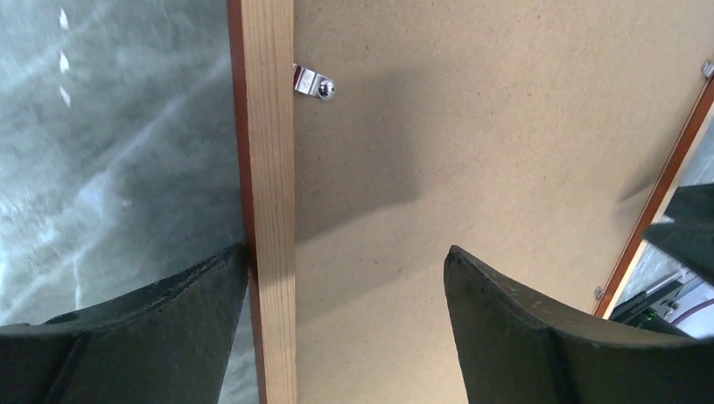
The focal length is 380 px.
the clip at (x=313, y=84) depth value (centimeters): 13.1
